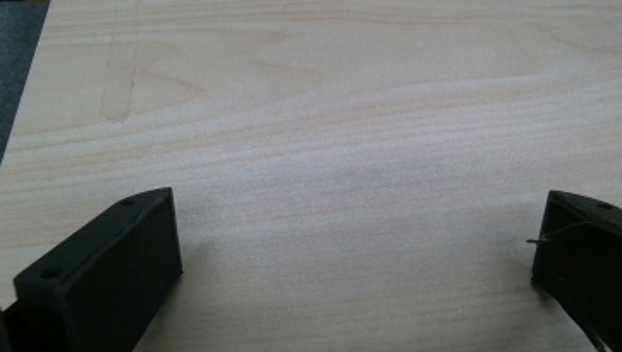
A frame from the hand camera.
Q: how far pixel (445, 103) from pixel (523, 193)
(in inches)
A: 1.4 in.
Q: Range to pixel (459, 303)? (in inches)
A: 3.6 in.
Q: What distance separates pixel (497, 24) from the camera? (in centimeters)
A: 13.6 cm.
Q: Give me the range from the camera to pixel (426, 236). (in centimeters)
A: 9.9 cm.
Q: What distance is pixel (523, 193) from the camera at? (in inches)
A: 4.1 in.
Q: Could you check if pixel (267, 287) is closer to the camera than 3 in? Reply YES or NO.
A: NO.
